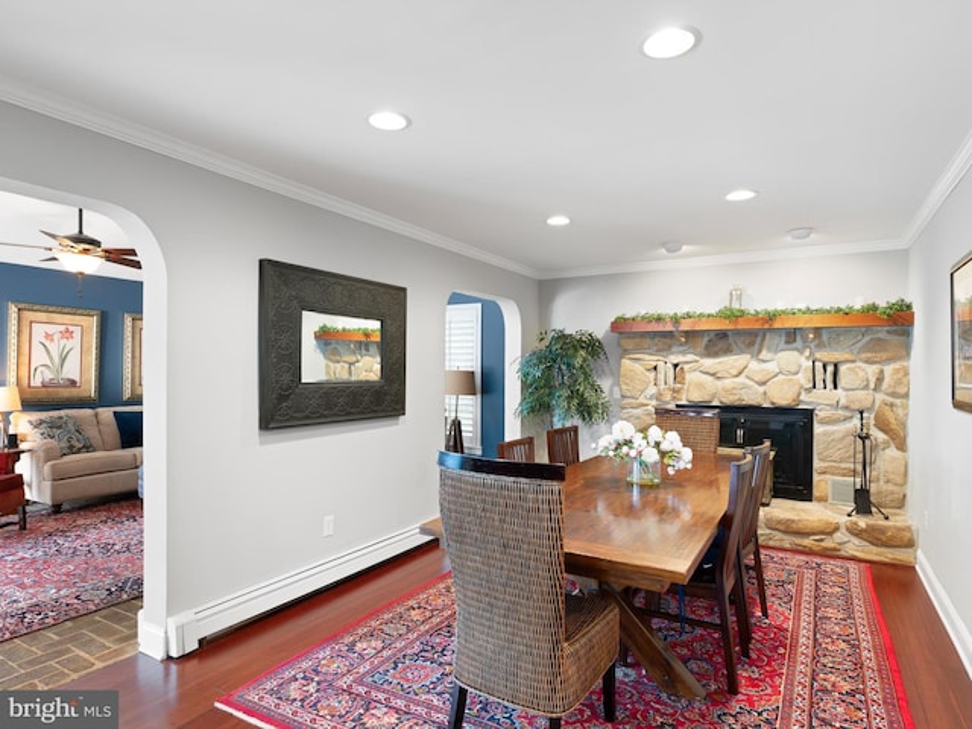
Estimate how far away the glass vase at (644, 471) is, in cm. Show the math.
Edges: (626, 471), (662, 471)
Real size ≈ 18.3 cm
Apparent size = 662 - 626 = 36 px
Focal length ≈ 590 px
Distance from the camera = focal length * real size / apparent size = 590 * 18.3 / 36 = 299.9 cm
